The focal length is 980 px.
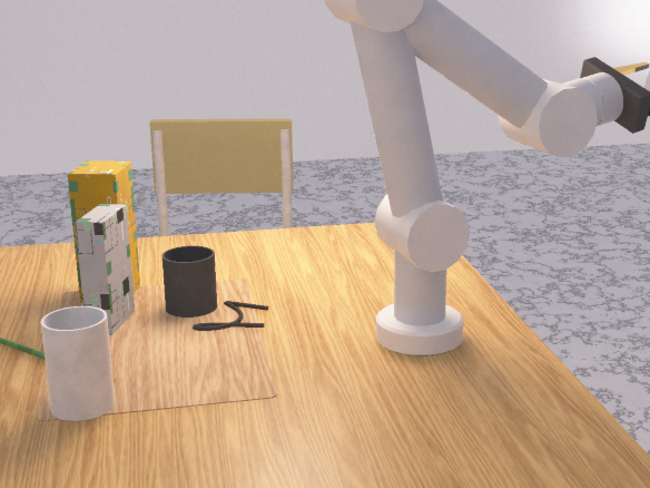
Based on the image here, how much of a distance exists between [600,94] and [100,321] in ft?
2.311

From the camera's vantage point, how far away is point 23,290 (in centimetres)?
155.5

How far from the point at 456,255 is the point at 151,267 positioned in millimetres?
590

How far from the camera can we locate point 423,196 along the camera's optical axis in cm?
124.5

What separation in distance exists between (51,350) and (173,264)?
313mm

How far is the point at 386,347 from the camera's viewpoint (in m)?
1.314

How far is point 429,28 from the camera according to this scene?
3.842ft

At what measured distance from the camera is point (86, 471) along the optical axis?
1.048m

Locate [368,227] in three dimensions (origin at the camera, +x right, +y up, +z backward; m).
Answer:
(0.083, 0.030, -1.833)

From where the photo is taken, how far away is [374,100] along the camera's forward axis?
120.4cm

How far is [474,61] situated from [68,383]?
2.025 ft

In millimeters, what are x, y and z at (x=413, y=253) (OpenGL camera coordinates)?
(114, -12, -1247)

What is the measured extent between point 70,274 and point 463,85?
75.0 cm

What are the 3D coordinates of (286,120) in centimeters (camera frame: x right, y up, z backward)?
(-11.4, 36.8, -292.7)

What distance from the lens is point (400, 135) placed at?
121.1 cm

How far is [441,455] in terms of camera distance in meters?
1.060

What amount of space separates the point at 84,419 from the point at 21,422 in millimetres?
71

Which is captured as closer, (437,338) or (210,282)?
(437,338)

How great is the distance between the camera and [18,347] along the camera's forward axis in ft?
4.377
